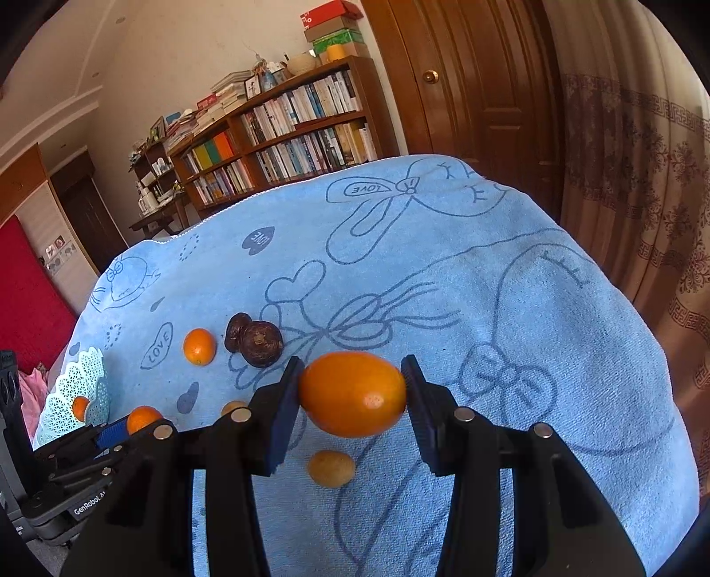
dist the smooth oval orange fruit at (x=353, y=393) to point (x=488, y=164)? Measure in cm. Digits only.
138.1

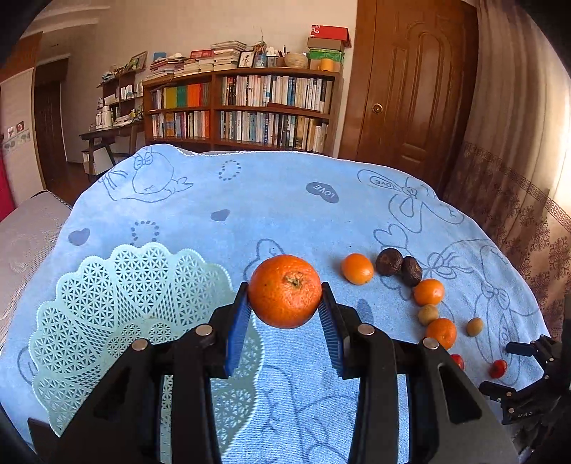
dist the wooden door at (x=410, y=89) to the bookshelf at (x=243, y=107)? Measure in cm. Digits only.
112.2

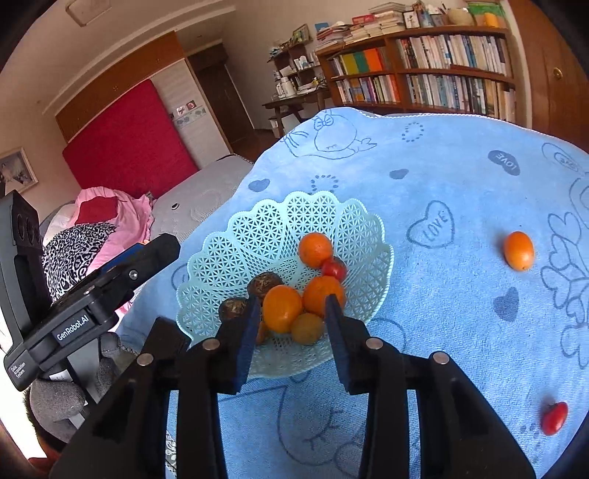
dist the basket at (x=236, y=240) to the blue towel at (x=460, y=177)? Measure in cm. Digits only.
33.7

